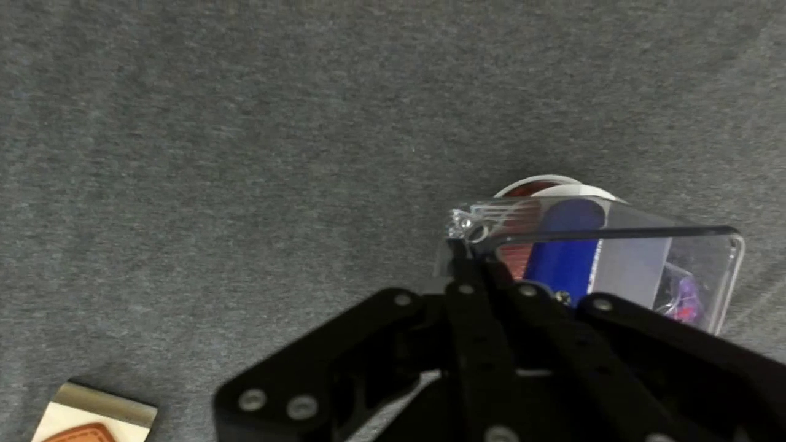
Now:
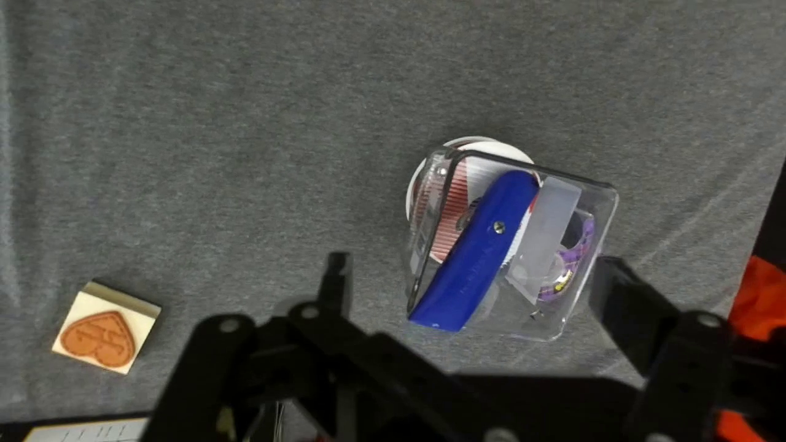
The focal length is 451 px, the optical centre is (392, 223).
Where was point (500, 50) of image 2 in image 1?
[581, 74]
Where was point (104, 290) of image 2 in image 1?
[83, 393]
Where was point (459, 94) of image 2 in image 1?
[529, 131]
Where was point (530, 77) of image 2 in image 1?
[617, 107]
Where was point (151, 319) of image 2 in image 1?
[144, 428]
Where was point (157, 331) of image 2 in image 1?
[153, 437]
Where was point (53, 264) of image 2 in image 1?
[16, 364]
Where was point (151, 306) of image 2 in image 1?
[144, 409]
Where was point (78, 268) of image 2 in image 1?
[50, 367]
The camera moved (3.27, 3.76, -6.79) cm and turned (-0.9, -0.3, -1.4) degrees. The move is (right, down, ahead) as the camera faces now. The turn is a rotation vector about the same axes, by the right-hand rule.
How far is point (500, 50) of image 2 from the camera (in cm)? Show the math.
Same point in image 1: (581, 74)
Lens distortion: small
Without the rotation = (581, 74) rotated by (0.9, 0.3, 1.4) degrees = (588, 70)
Parallax in x = 588 − 500 = 88 px
Pixels from centre = 588 − 392 = 196 px
Depth = (focal length × move right − pixels from centre × move ahead) ÷ parallax = (451 × 3.27 − 196 × (-6.79)) ÷ 88 = (1474.77 − (-1330.84)) ÷ 88 = 2805.61 ÷ 88 = 31.9 cm
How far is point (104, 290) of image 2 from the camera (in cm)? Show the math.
Same point in image 1: (83, 393)
Lens distortion: small
Without the rotation = (83, 393) rotated by (0.9, 0.3, 1.4) degrees = (84, 377)
Parallax in y = 377 − 290 = 87 px
Pixels from centre = 377 − 223 = 154 px
Depth = (focal length × move down − pixels from centre × move ahead) ÷ parallax = (451 × 3.76 − 154 × (-6.79)) ÷ 87 = (1695.76 − (-1045.66)) ÷ 87 = 2741.42 ÷ 87 = 31.5 cm
